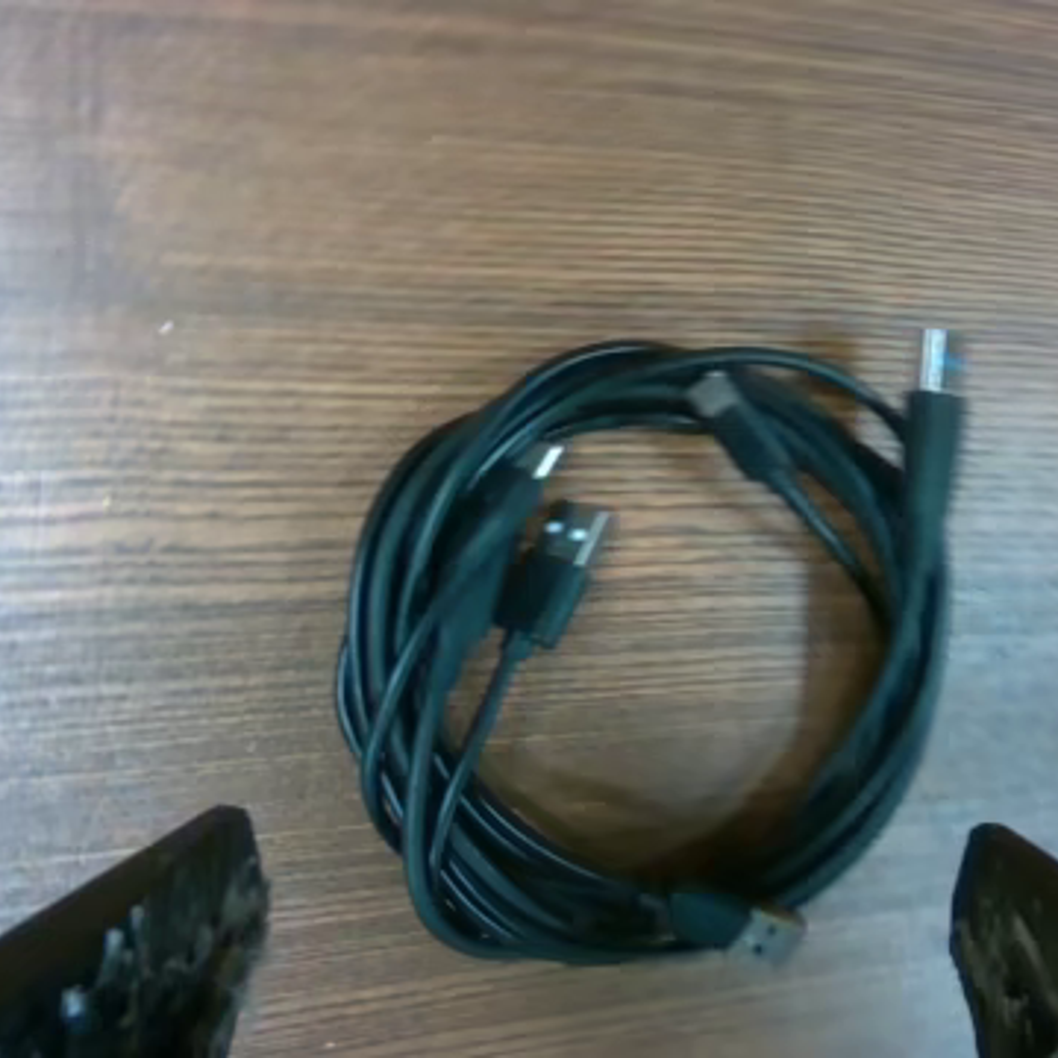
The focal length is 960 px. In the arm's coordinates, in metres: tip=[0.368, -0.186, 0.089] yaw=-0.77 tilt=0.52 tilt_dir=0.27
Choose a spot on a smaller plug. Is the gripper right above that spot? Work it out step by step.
Smaller plug: pixel (545, 586)
Going straight down, the gripper lands at: (484, 700)
Offset right in the picture: about 0.011 m
Offset up in the picture: about 0.022 m
Picture right, in the arm's axes = (cos(yaw), sin(yaw)) = (cos(-0.77), sin(-0.77)) = (0.718, -0.696)
Picture up, in the arm's axes = (-sin(yaw), cos(yaw)) = (0.696, 0.718)
Move = offset right * picture right + offset up * picture up = 0.011 * (0.718, -0.696) + 0.022 * (0.696, 0.718) = (0.023, 0.008) m
Goal = tip + move = (0.368, -0.186) + (0.023, 0.008) = (0.391, -0.178) m
Length of the move = sqrt(0.023^2 + 0.008^2) = 0.024 m
Lined up (within 0.02 m)? 0.024 >= 0.02, so no
